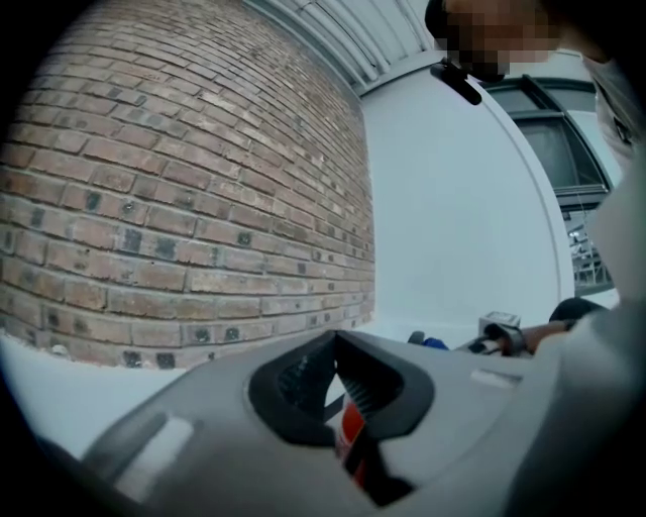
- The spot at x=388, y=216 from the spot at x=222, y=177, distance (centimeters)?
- 87.4 centimeters
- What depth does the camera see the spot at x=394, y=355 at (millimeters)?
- 65 millimeters
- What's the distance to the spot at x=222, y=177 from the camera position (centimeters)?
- 31.1 centimeters
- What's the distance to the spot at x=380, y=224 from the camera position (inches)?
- 36.5 inches
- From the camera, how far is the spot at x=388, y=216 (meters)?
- 0.902 meters
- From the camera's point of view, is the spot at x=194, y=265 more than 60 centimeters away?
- no
